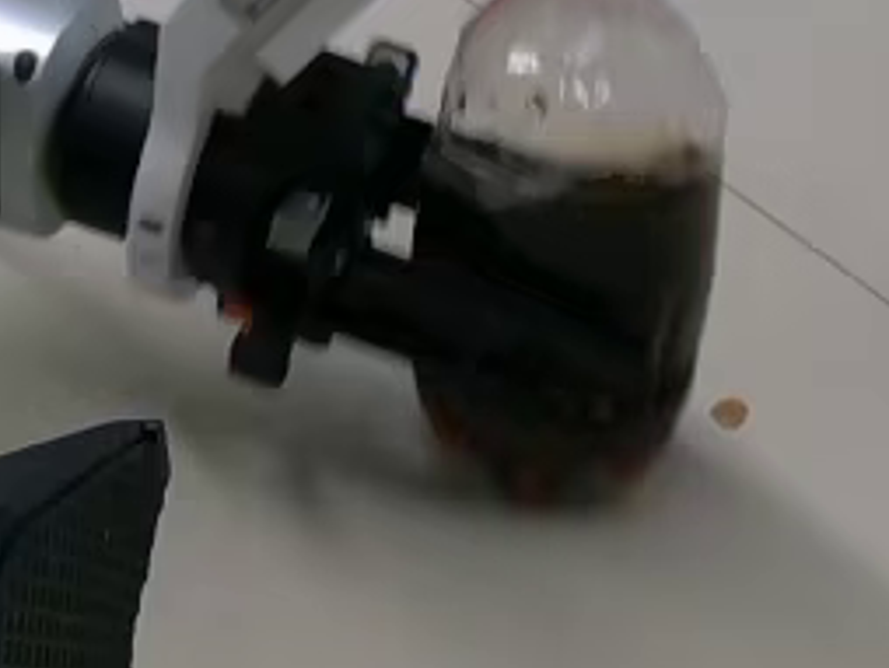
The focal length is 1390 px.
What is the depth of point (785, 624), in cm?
31.5
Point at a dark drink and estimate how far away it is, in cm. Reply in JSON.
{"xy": [621, 246], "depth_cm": 29.9}
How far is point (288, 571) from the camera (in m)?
0.313
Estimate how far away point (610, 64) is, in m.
0.290
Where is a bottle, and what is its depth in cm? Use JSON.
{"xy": [572, 176], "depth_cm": 29.2}
